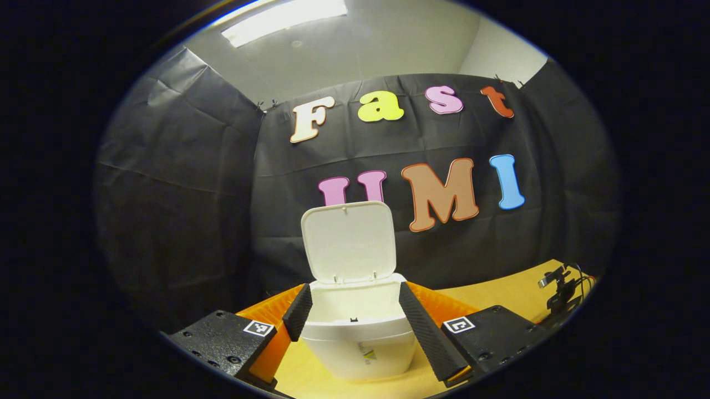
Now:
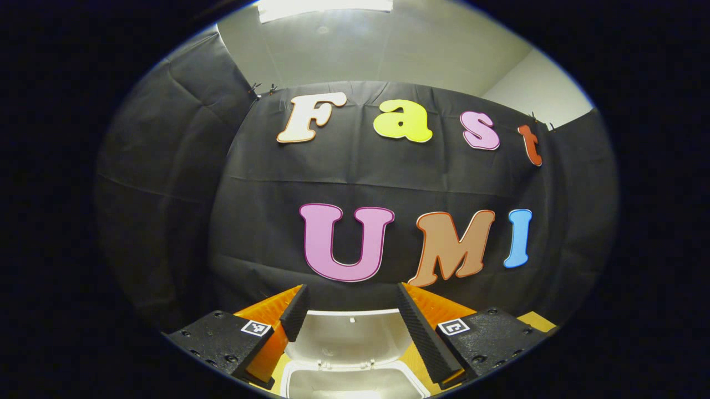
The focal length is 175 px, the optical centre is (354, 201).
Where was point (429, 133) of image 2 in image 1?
[401, 111]
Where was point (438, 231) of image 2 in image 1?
[422, 179]
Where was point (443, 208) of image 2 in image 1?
[423, 162]
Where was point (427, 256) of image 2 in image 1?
[418, 200]
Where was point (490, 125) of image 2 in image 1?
[452, 93]
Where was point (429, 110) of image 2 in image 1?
[398, 94]
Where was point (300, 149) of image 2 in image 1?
[309, 144]
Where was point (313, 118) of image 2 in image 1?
[313, 120]
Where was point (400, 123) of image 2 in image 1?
[378, 109]
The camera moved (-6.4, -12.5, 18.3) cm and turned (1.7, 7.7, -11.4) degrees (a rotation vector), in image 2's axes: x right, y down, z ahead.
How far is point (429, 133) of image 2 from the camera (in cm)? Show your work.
In image 1: (401, 111)
Lens distortion: too large to triangulate
Estimated depth ~ 55.0 cm
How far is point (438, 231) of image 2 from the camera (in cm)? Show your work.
In image 1: (422, 179)
Lens distortion: too large to triangulate
Estimated depth ~ 48.2 cm
